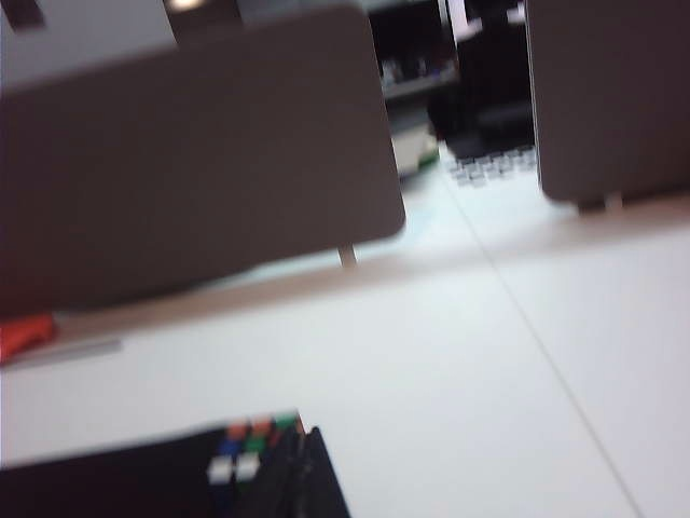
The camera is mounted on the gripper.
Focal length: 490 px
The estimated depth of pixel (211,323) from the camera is 68.3 centimeters.
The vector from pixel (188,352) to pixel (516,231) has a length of 49.5 centimeters.
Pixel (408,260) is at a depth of 72.8 centimeters.
